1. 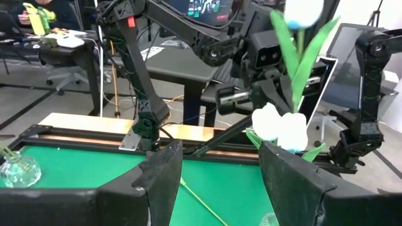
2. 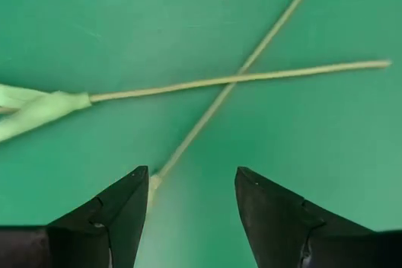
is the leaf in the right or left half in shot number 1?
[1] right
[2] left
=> [1] right
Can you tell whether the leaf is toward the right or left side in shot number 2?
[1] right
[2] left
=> [2] left
